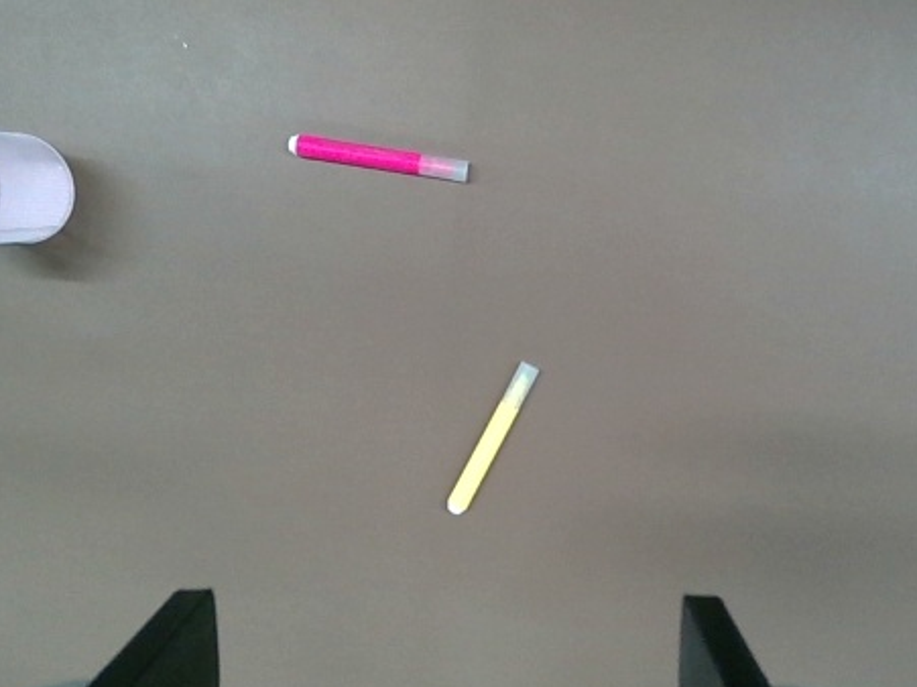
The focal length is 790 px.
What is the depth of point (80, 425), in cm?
62.2
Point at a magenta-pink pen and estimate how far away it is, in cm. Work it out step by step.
Position in the image: (316, 149)
Edges: (287, 143), (466, 172)
Apparent span = √((466 − 287)² + (172 − 143)²) = 181 px
Actual span ≈ 13.4 cm
Depth = focal length × actual span ÷ apparent span = 790 × 13.4 ÷ 181 = 58.5 cm
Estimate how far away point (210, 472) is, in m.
0.63
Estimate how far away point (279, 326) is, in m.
0.61
